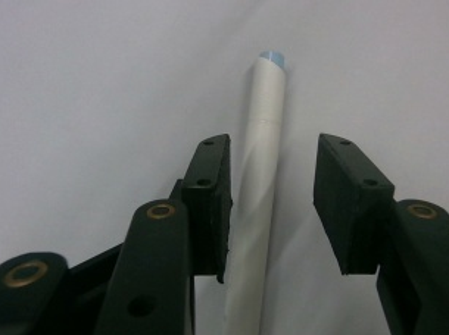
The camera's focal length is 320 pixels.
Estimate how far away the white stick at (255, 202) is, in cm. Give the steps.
Real size ≈ 1.1 cm
Edges: (239, 201), (271, 204)
Apparent size = sqrt((271 - 239)^2 + (204 - 201)^2) = 32 px
Distance = focal length * real size / apparent size = 320 * 1.1 / 32 = 11.0 cm
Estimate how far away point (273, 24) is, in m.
0.133
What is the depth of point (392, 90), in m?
0.125
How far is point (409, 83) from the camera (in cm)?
12.5
